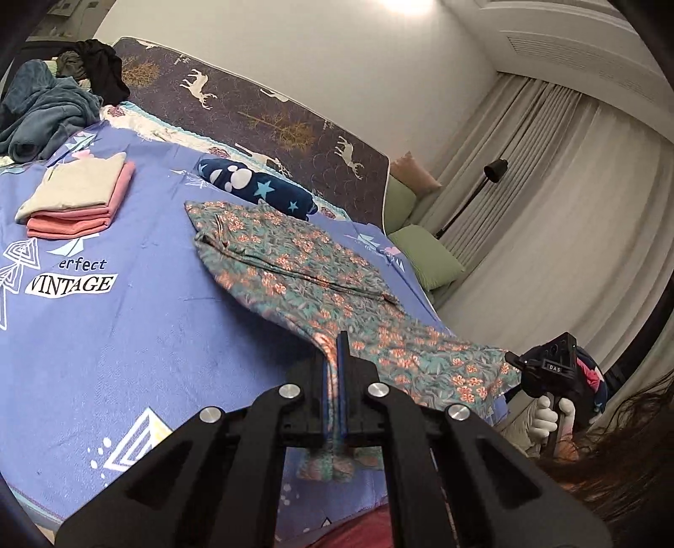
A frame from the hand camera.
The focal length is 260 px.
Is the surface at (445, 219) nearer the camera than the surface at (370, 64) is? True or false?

False.

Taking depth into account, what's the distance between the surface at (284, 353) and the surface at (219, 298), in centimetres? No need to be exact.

Roughly 10 cm.

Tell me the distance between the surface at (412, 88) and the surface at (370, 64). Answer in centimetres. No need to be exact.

Roughly 36 cm.

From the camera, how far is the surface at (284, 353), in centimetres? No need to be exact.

Roughly 27 cm.

